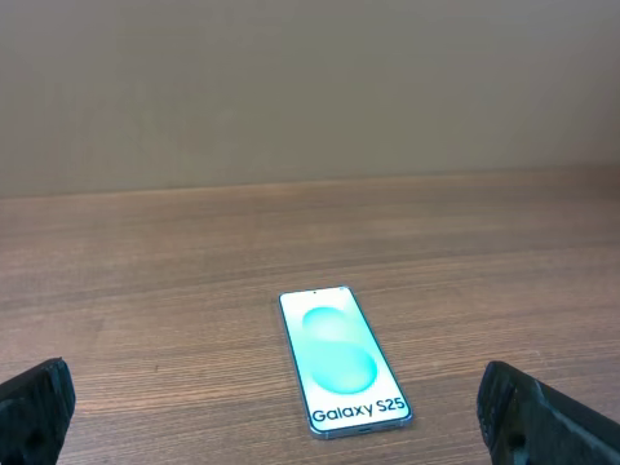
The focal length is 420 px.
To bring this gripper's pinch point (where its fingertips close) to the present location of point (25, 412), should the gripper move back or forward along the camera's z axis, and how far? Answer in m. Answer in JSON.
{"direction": "back", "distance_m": 0.021}

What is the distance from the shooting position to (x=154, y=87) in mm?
537

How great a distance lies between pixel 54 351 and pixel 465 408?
1.043ft

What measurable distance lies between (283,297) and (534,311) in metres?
0.231

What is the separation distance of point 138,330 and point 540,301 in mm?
372

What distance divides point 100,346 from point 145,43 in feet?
1.238

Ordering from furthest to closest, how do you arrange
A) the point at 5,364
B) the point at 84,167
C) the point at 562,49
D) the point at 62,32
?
1. the point at 562,49
2. the point at 84,167
3. the point at 62,32
4. the point at 5,364

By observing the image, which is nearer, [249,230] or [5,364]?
[5,364]

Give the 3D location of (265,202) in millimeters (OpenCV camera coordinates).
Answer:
(-63, -42, 581)

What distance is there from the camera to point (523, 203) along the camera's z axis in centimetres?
60.4

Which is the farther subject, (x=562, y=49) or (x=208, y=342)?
(x=562, y=49)

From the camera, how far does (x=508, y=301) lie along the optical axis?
0.408m

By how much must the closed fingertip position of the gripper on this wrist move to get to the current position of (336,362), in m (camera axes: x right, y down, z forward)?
(0.027, 0.065, 0.226)

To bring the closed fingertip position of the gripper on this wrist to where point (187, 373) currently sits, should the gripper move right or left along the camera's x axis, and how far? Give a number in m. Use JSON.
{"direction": "left", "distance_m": 0.086}

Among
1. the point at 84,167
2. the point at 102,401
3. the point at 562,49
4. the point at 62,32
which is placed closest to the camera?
the point at 102,401

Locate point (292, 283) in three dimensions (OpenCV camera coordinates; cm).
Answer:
(-1.8, 5.1, 41.8)

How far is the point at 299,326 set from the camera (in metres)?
0.355

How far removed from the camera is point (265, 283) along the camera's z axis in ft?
1.366

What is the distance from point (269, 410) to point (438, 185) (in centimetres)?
46.6

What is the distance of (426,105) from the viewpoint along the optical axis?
631 millimetres

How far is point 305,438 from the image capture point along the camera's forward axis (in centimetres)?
27.2

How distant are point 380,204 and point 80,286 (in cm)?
38.3

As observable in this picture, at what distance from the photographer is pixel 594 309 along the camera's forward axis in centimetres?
40.3

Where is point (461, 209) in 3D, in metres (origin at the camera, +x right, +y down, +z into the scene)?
(0.203, -0.030, 0.576)

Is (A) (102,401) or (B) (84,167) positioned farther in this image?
(B) (84,167)

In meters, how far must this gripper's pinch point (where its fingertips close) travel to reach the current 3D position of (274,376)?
0.234

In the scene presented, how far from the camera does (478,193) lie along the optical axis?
63.0cm
